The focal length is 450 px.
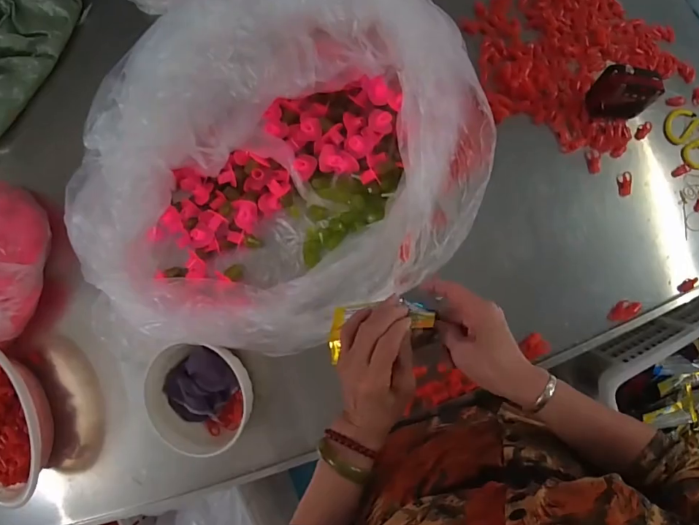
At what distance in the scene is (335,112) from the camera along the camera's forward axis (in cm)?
63.4

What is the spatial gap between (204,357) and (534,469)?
462 mm

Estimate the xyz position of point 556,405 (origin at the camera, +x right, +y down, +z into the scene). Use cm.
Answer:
(19.0, 12.5, 36.6)

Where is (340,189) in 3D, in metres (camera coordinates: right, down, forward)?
(-0.013, -0.102, 0.629)

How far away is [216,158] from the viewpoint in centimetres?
56.0

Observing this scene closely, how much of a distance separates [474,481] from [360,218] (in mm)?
375

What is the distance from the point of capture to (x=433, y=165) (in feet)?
1.762

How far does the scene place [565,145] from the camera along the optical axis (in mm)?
605

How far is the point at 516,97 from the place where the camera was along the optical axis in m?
0.603

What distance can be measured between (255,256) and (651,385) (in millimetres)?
665

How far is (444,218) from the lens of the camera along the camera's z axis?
55.5 cm

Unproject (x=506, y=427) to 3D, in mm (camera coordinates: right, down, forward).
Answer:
(156, 159, 403)

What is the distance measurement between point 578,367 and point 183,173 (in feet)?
2.388

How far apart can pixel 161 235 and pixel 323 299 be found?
0.882 feet

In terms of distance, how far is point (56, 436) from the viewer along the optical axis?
67.7cm

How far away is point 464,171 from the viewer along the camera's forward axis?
53.7 cm

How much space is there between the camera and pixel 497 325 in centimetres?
41.0
